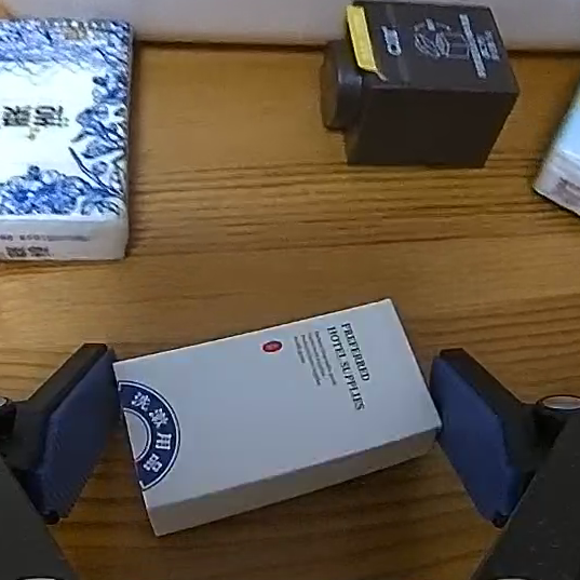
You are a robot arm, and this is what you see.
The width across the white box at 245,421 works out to 0.03 m.
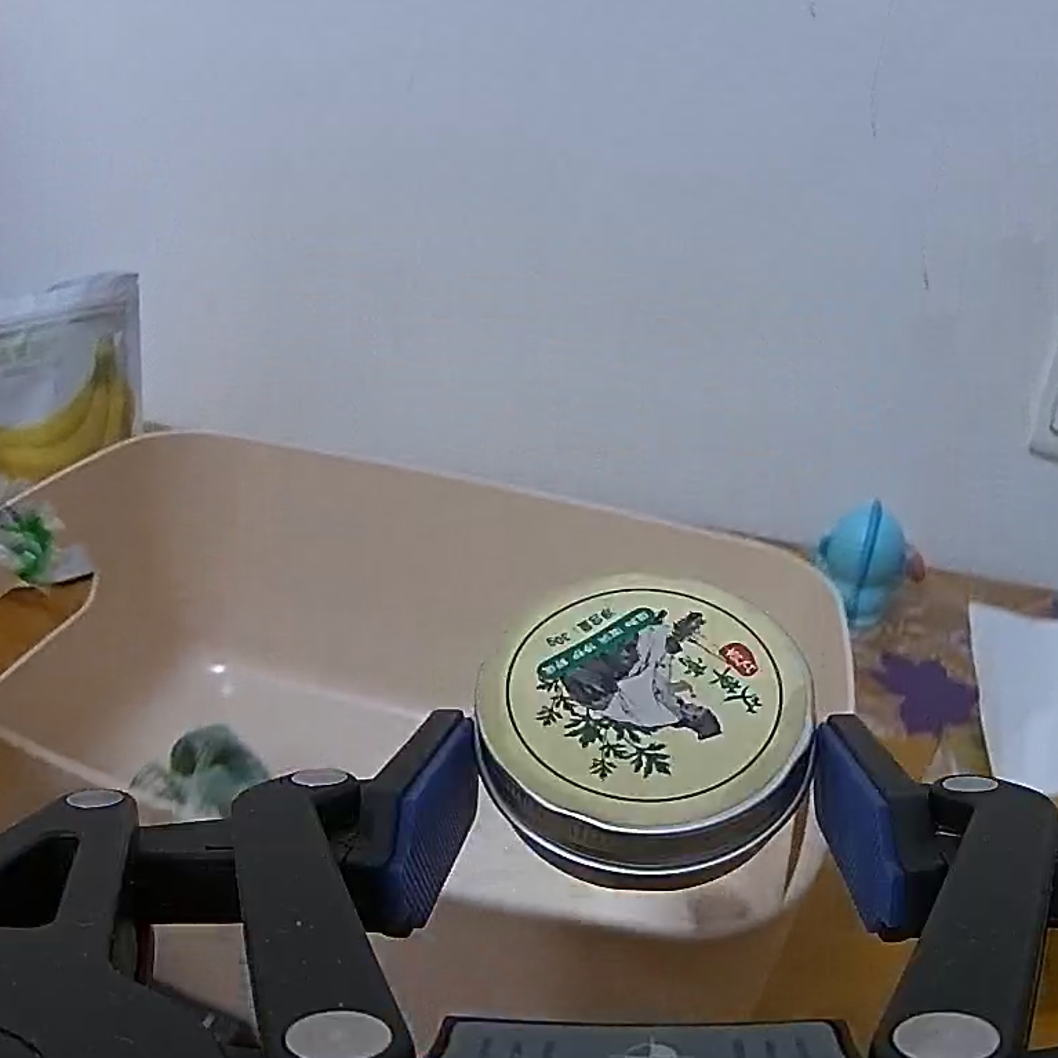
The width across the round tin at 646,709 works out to 0.04 m.
